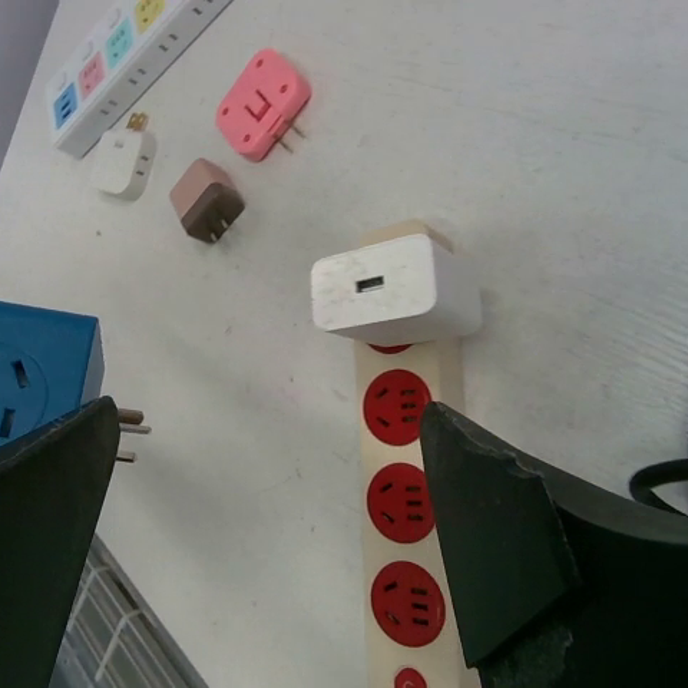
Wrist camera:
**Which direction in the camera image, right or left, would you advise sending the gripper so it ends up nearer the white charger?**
right

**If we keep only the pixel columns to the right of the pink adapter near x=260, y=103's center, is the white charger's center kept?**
yes

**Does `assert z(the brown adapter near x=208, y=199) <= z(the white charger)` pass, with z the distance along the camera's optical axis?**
no

